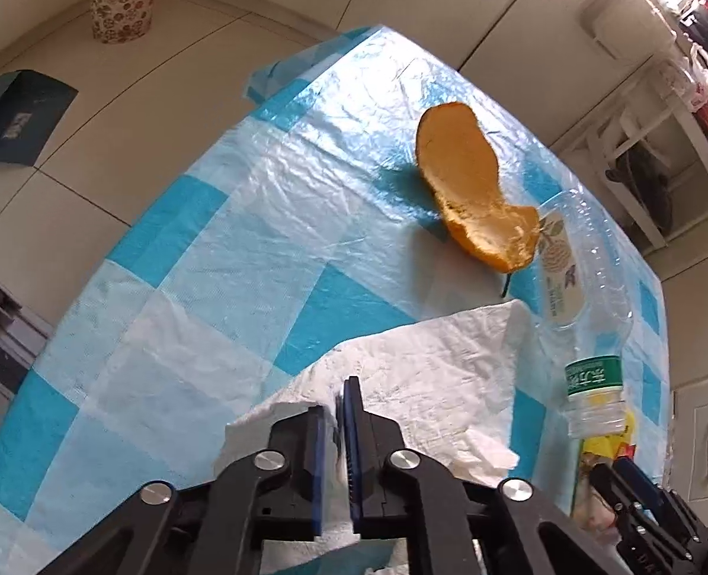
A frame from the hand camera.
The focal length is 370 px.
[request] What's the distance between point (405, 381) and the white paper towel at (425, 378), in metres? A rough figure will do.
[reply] 0.01
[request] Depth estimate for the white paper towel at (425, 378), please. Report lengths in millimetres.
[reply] 152
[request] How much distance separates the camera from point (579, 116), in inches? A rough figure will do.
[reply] 32
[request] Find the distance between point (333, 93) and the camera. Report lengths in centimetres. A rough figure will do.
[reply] 22
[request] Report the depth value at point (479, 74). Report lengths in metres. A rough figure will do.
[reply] 0.86
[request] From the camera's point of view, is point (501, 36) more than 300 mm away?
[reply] yes
